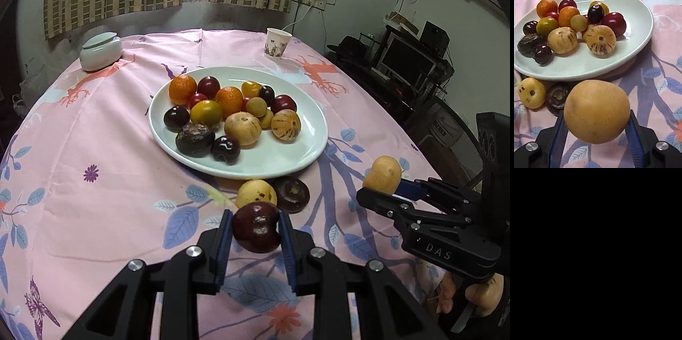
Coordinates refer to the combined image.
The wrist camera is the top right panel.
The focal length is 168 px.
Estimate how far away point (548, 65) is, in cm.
24.9
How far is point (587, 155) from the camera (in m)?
0.161
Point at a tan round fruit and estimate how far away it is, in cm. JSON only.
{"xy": [597, 110], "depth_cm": 9.1}
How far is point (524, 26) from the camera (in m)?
0.290
